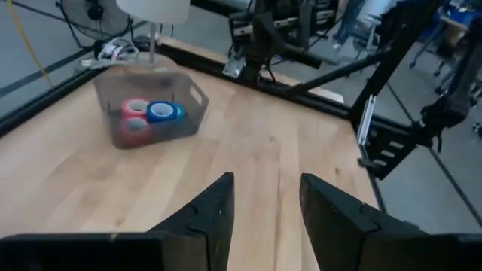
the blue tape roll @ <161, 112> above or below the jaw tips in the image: Above.
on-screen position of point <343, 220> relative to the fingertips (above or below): Below.
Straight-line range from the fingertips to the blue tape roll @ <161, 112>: 16.6 in.
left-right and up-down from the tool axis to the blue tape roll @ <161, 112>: Left 6.9 in, down 2.5 in.
